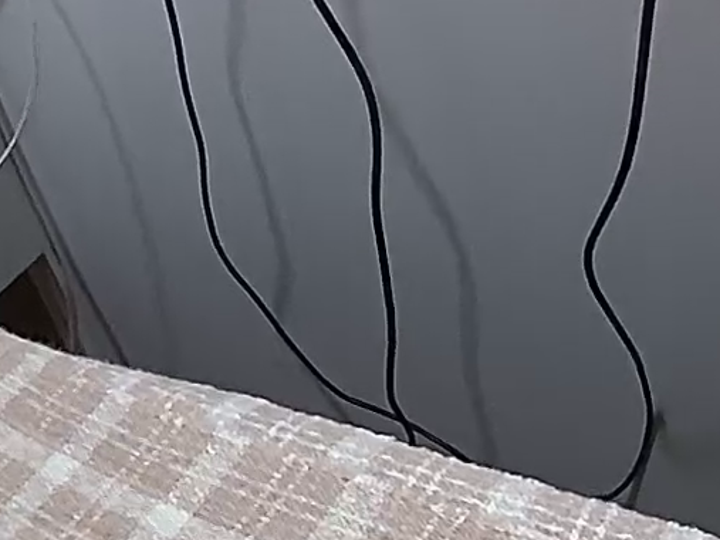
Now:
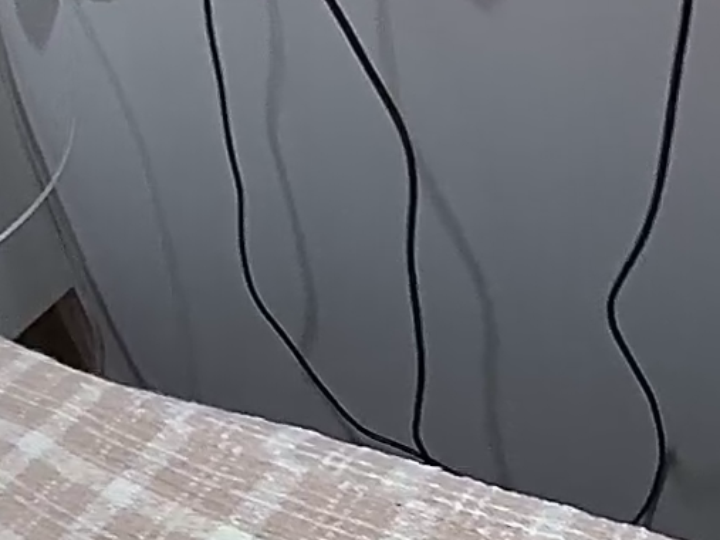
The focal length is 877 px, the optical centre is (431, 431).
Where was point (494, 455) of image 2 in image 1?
[477, 418]
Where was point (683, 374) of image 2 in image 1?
[670, 332]
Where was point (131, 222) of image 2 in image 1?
[98, 184]
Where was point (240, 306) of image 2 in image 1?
[211, 267]
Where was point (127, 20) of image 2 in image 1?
out of view
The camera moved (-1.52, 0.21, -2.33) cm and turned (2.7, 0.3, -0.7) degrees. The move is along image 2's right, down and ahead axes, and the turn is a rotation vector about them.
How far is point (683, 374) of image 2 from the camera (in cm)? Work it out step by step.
Match in image 1: (670, 332)
Lens distortion: too large to triangulate
Depth by eye ~ 42.3 cm
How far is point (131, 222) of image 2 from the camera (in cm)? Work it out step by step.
Match in image 1: (98, 184)
Lens distortion: too large to triangulate
Depth by eye ~ 55.3 cm
